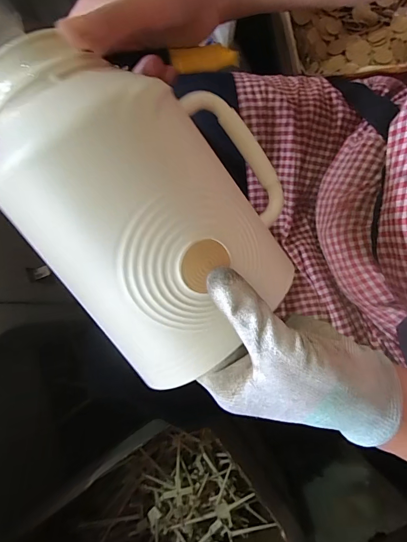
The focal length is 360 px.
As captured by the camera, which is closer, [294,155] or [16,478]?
[294,155]

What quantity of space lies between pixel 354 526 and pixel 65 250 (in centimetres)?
68.3

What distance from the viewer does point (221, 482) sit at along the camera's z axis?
64.7cm

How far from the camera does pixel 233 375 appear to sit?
22.4 cm

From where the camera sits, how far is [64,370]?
0.905 meters

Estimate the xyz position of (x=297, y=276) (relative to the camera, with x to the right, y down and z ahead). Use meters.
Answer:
(0.114, 0.005, 0.427)

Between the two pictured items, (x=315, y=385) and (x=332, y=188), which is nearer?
(x=315, y=385)

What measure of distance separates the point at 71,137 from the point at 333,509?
2.392 feet

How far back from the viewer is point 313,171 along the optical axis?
1.364 feet

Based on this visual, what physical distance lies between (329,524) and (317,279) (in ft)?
1.568

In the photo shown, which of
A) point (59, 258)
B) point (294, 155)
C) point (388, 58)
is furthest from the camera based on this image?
point (388, 58)

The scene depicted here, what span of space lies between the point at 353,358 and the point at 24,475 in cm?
73.5

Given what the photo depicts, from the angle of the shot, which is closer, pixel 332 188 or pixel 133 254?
pixel 133 254

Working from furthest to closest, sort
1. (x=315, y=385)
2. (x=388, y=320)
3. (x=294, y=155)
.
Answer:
(x=294, y=155) > (x=388, y=320) > (x=315, y=385)

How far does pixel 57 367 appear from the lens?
89.9 cm

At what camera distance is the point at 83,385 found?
90.2 cm

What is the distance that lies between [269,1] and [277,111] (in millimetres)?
133

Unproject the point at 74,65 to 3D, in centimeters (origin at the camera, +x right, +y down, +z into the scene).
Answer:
(-7.3, -11.9, 20.2)

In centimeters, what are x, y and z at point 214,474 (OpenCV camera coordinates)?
(2.3, 34.3, 65.1)

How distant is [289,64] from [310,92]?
1.063 ft

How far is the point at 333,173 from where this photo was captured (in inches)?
15.14

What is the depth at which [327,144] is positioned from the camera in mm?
407

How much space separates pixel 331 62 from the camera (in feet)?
1.914
